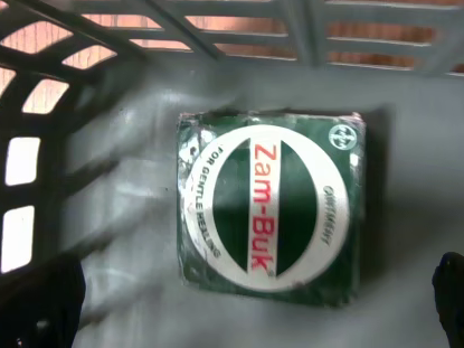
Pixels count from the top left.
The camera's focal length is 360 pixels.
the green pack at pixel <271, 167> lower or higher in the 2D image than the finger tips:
higher
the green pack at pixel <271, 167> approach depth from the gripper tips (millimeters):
40
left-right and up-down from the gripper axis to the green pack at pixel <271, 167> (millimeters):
right by 6, up by 10
